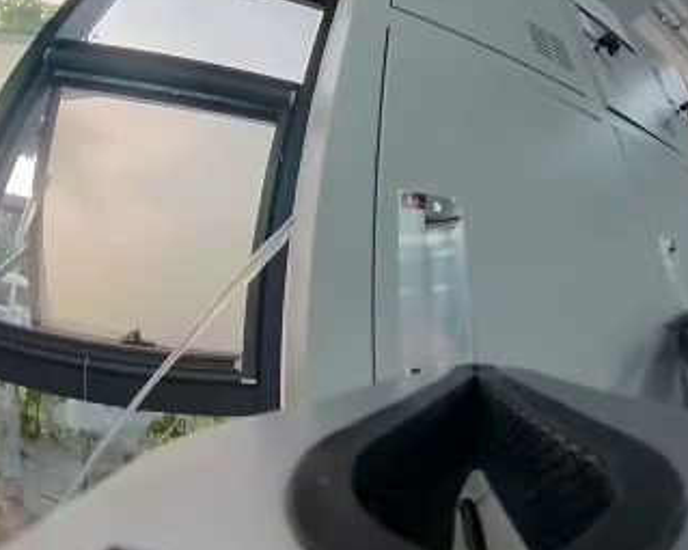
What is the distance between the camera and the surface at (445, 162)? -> about 19.1 cm
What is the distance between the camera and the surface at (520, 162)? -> about 20.7 cm
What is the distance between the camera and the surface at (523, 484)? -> about 7.8 cm
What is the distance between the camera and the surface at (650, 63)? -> about 39.2 cm
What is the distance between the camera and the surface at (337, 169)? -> about 17.4 cm
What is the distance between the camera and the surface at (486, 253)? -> about 18.2 cm
